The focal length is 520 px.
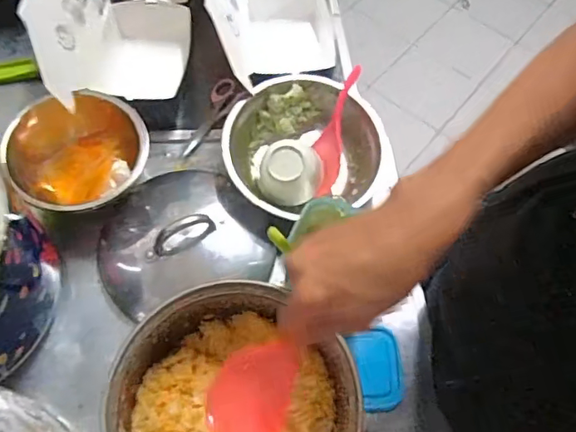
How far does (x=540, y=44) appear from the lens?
212.9cm

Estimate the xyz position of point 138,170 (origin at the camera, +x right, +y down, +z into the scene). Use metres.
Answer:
(-0.191, -0.058, 0.663)

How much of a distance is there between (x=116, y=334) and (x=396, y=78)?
157.3 cm

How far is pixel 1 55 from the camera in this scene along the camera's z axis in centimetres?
83.0

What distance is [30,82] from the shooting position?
2.543 feet

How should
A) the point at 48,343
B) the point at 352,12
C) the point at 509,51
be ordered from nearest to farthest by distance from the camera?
1. the point at 48,343
2. the point at 509,51
3. the point at 352,12

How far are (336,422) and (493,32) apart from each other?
2.00 metres

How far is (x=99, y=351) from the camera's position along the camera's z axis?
629 millimetres

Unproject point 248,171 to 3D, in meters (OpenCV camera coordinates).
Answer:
(-0.057, -0.063, 0.738)

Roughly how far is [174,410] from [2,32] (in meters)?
0.65

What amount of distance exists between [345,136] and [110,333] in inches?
15.98

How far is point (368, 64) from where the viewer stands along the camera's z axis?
238.5 centimetres

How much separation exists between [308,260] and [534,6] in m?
2.27

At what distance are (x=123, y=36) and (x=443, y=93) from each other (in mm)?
1421

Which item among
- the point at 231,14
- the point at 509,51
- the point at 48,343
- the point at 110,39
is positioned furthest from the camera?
the point at 509,51

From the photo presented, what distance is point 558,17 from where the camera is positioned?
7.241ft

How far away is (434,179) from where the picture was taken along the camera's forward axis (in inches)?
13.90

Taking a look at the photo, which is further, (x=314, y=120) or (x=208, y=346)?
(x=314, y=120)

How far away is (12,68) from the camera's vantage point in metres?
0.77

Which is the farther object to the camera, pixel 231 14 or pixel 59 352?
pixel 231 14

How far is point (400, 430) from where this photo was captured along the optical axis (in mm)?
599

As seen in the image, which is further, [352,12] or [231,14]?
[352,12]

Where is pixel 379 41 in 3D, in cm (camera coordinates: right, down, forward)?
(42.1, -80.6, 241.0)
